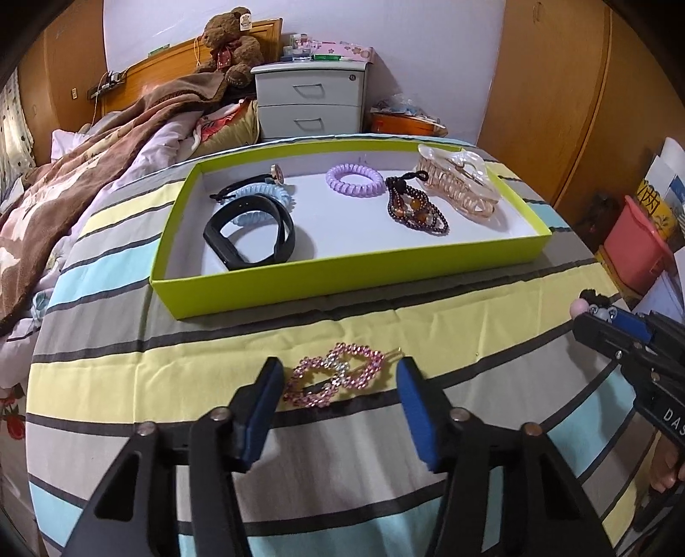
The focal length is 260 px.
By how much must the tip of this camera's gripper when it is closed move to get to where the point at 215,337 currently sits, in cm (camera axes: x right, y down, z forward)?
(-6.7, -1.1, 0.1)

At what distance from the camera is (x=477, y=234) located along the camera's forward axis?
0.631 feet

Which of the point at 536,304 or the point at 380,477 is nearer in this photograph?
the point at 380,477

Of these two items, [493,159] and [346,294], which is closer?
[346,294]

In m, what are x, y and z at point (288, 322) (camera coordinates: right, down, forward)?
(-0.027, 0.015, 0.140)

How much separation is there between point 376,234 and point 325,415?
0.413ft

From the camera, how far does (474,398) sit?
117 mm

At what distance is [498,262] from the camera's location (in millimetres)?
164

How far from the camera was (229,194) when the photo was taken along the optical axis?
8.03 inches

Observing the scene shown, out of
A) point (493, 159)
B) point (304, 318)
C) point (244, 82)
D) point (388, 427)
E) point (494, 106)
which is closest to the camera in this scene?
point (388, 427)

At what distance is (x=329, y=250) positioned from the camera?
0.17m

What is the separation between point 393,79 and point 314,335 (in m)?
1.37

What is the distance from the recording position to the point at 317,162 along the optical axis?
22.7 centimetres

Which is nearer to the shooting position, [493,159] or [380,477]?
[380,477]

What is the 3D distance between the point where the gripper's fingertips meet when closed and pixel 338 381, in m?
0.01

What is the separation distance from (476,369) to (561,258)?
0.17 metres

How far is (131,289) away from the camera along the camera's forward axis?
0.15 metres

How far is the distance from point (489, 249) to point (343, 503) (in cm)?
16.2

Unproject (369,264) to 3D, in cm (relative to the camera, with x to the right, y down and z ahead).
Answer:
(1.6, -1.5, 13.3)

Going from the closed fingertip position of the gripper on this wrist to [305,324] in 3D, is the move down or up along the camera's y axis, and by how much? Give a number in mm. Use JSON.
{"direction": "up", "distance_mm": 19}

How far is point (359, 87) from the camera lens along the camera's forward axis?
68.7cm

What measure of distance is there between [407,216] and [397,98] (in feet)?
3.80

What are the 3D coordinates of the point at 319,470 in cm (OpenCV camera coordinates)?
(-0.8, 7.6, 9.6)

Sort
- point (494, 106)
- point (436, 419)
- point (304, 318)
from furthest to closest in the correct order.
point (494, 106)
point (304, 318)
point (436, 419)

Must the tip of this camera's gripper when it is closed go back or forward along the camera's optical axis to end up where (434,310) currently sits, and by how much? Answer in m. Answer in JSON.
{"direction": "forward", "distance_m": 0.019}

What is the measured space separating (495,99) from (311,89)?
85.9cm

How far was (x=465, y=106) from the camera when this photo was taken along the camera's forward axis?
980mm
